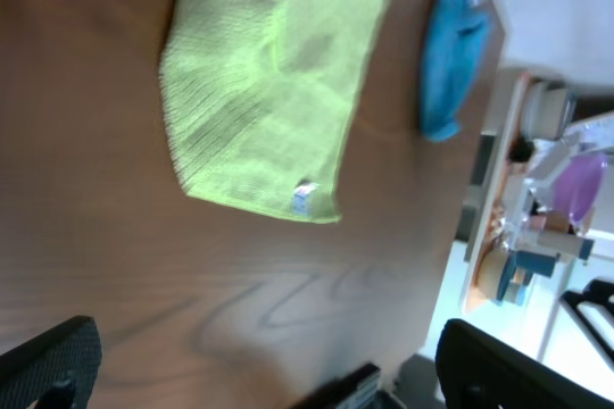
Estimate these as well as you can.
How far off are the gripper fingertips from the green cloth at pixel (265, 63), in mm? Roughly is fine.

256

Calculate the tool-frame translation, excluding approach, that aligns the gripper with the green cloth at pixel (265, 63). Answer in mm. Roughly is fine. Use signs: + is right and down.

1, -44

